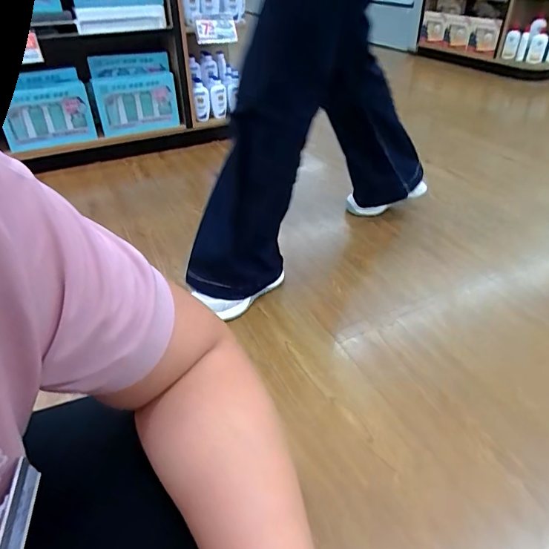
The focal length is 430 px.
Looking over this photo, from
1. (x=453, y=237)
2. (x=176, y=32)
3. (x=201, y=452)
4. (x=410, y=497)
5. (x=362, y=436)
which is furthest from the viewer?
(x=176, y=32)

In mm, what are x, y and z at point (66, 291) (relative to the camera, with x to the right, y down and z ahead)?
(-105, 9, 217)

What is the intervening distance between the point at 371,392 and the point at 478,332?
325 millimetres

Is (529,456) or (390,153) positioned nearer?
(529,456)

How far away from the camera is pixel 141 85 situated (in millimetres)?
1615

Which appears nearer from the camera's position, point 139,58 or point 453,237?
point 453,237

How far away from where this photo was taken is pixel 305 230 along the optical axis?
1310mm

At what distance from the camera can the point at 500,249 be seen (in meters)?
1.167

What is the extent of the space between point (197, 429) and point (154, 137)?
1.681 m

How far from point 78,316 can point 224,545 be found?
156 millimetres

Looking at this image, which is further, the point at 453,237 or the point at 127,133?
the point at 127,133

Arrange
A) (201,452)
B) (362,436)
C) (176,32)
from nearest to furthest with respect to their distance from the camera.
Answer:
1. (201,452)
2. (362,436)
3. (176,32)

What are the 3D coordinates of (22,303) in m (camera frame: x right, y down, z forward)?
(-0.113, 0.013, 0.192)

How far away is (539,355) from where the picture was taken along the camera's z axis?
2.889 ft

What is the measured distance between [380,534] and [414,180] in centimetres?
92.5

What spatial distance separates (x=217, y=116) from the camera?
182.2 cm

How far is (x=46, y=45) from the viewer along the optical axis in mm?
1495

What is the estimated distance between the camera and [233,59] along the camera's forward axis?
1.885m

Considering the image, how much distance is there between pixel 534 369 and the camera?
33.44 inches

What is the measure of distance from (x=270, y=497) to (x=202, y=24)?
175.8 cm

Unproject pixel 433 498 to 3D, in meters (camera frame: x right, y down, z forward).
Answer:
(0.241, 0.338, 0.650)

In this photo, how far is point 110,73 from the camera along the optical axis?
1.618 m

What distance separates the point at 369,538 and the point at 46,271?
61.0 centimetres
